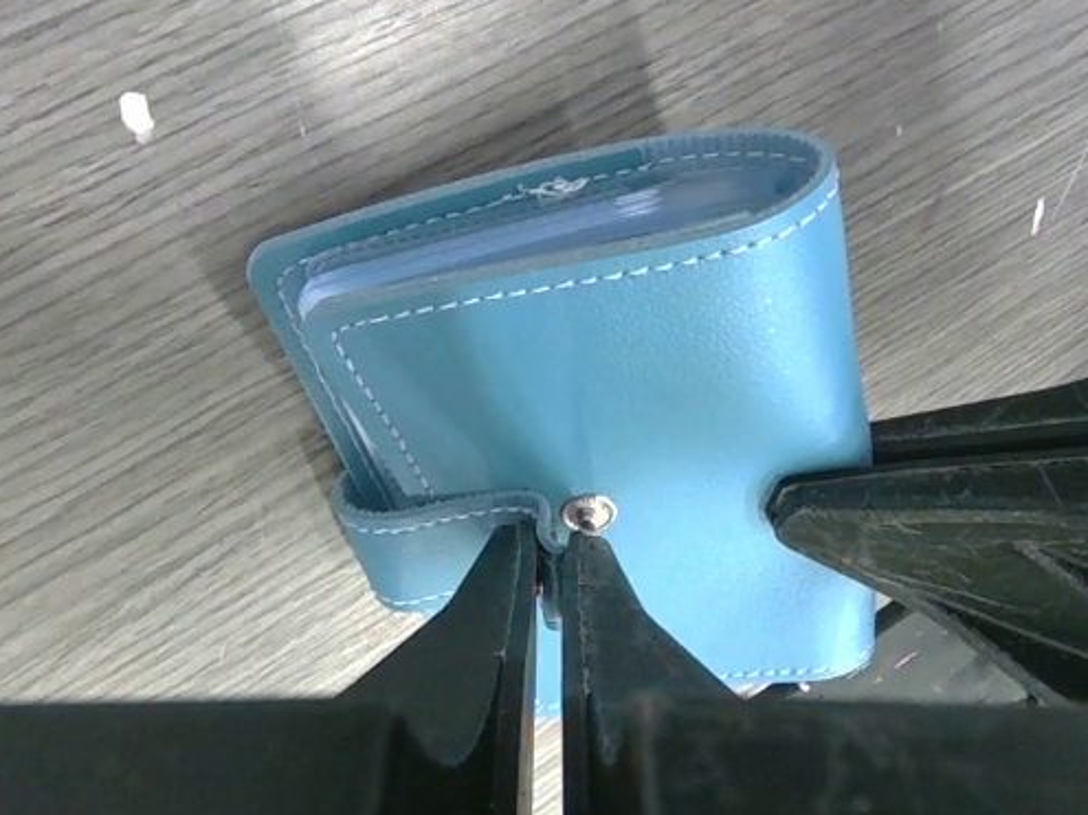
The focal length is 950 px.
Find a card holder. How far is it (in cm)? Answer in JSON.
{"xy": [563, 326], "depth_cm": 12.3}
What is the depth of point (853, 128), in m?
0.175
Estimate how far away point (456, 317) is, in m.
0.124
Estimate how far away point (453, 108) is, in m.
0.138
